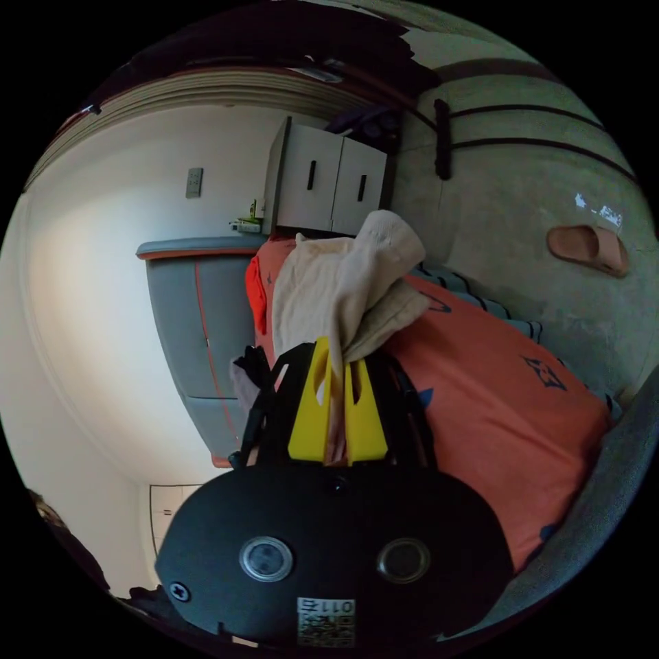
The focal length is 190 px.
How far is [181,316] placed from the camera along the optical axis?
1068 mm

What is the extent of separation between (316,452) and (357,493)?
2.0 centimetres

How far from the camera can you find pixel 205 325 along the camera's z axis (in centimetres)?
111.5

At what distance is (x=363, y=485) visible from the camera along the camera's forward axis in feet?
0.14

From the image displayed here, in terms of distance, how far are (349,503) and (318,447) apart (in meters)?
0.02

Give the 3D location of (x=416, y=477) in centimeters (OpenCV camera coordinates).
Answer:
(2.5, 4.2, 4.5)

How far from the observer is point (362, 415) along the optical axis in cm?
7.1

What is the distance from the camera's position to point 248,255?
109.3 centimetres

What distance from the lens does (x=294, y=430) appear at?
6.5cm

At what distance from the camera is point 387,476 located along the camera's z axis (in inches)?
1.82

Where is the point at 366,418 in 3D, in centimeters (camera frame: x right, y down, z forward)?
(1.4, 3.1, 7.0)

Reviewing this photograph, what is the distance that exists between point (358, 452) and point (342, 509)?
2.2 cm

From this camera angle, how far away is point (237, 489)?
0.04 metres

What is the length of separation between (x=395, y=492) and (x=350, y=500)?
1.3 cm

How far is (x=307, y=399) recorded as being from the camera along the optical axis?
77mm

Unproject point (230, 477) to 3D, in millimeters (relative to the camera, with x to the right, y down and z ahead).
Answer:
(-30, 42, 44)

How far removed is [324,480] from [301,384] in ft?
0.14
